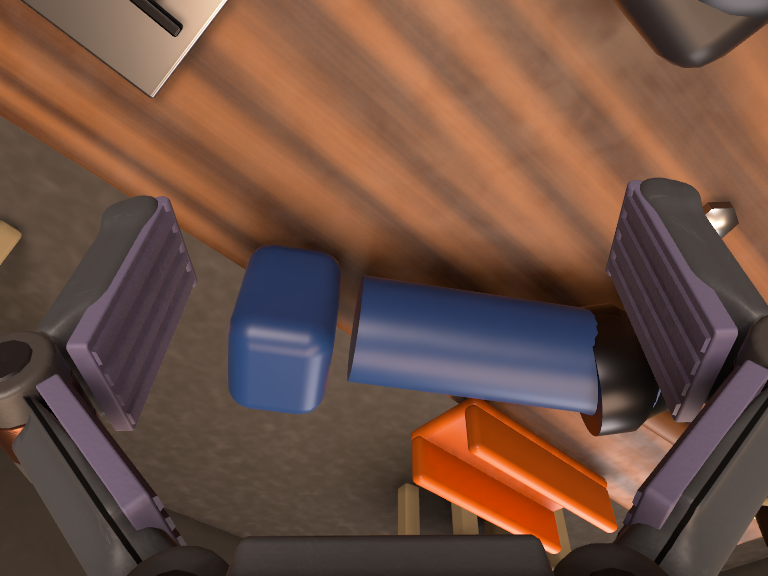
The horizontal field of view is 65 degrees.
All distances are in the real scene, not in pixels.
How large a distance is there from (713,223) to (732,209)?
0.01 m

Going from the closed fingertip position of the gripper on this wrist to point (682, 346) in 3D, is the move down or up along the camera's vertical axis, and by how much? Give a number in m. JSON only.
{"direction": "down", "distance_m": 0.023}

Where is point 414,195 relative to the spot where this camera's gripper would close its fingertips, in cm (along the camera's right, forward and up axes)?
(1.8, 28.3, 5.2)

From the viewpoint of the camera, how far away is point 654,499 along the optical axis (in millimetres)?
74

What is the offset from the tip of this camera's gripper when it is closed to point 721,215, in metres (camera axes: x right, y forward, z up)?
(0.228, 0.276, 0.037)

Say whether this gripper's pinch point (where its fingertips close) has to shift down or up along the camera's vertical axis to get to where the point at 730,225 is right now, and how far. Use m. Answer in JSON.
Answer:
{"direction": "up", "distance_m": 0.030}

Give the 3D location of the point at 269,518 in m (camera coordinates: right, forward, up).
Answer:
(-0.439, 2.308, -0.883)

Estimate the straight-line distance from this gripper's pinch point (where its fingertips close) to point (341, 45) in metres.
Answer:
0.25

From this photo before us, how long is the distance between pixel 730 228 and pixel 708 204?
0.074ft

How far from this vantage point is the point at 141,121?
38.5 cm

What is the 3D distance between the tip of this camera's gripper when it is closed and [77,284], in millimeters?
65

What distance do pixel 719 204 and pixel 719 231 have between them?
0.02 m

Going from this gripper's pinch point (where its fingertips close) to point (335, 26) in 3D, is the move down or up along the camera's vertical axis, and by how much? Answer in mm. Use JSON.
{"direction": "up", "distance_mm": 136}

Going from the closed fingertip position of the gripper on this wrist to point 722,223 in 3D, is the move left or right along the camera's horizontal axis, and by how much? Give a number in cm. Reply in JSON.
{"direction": "right", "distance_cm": 23.0}

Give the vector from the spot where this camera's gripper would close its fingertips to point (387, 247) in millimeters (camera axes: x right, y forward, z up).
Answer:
(0, 315, 18)

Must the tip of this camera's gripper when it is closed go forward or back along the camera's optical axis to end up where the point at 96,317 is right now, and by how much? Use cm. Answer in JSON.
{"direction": "back", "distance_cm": 3.4}

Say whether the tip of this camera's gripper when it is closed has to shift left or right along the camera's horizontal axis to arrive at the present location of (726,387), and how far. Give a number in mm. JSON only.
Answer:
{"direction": "right", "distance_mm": 45}

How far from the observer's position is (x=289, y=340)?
1.246 feet

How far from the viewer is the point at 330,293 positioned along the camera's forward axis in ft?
1.36

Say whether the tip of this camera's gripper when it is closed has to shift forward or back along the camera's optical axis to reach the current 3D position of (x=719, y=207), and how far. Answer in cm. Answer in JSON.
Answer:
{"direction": "forward", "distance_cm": 27.7}
